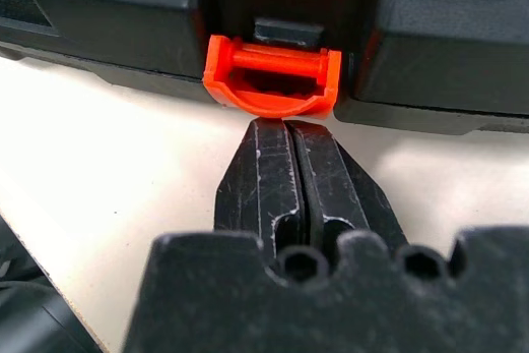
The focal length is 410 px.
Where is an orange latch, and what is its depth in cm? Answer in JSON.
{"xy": [251, 87], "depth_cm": 8.8}
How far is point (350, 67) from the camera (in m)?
0.08
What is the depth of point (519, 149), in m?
0.12
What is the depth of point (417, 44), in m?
0.06
